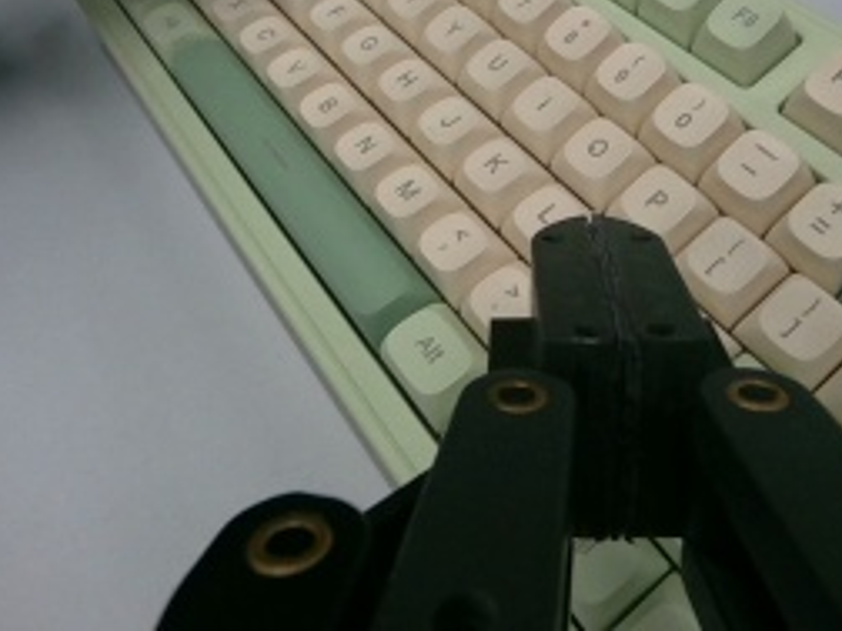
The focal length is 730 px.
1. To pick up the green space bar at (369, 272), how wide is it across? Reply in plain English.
About 18 mm.
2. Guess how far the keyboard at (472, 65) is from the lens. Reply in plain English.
184 mm from the camera.
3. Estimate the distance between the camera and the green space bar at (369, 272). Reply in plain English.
I'd say 160 mm.
